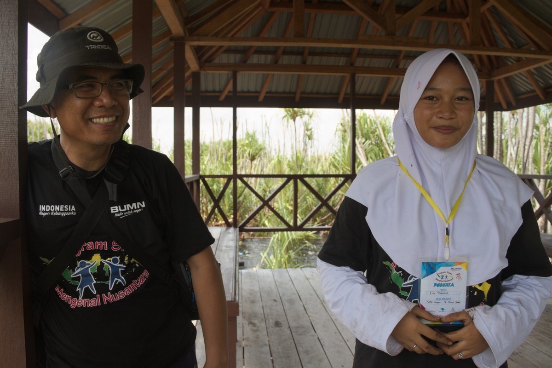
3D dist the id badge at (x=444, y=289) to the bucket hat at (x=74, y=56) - 3.0 feet
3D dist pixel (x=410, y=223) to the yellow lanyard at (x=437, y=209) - 0.2 feet
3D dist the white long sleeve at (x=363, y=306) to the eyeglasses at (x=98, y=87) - 2.4 feet
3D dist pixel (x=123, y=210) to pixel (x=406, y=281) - 2.1 feet
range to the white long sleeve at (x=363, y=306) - 4.3 feet
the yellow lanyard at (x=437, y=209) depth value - 4.4 feet
